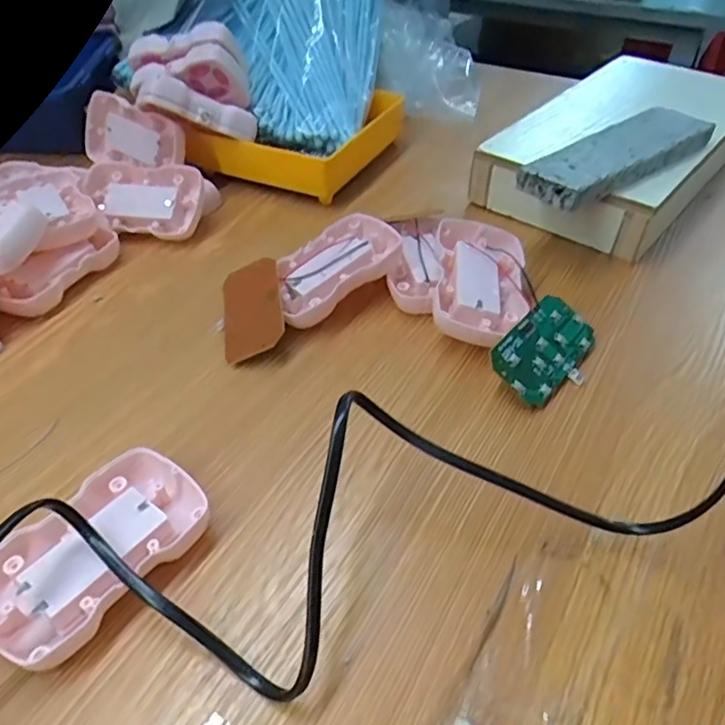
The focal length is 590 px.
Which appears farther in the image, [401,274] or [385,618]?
[401,274]

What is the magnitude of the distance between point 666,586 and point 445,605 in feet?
0.292

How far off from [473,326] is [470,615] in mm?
154

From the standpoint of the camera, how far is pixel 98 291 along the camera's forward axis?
38.1 centimetres

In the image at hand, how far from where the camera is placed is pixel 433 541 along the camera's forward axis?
255 mm

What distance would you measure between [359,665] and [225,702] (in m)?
0.048

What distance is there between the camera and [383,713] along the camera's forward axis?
8.00 inches

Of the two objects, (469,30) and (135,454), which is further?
(469,30)

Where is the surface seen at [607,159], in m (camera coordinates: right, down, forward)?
(0.160, -0.132, 0.385)

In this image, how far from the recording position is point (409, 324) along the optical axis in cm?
35.9

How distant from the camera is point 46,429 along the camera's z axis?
30.5 centimetres

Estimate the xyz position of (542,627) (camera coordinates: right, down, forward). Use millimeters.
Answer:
(69, 101, 225)

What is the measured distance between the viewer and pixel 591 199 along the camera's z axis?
37.7 cm

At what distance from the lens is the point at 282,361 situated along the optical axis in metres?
0.336

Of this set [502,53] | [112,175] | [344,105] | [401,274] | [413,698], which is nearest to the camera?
[413,698]

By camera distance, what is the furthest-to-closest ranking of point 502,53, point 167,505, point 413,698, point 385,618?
point 502,53 → point 167,505 → point 385,618 → point 413,698

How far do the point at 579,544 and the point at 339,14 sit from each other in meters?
0.488

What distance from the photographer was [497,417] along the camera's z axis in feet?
0.976

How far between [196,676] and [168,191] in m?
0.330

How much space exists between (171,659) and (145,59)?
43.5 cm

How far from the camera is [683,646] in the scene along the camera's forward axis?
219mm

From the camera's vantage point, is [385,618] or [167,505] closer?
[385,618]

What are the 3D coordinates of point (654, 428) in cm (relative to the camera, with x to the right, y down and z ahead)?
(14.8, 3.3, 30.0)
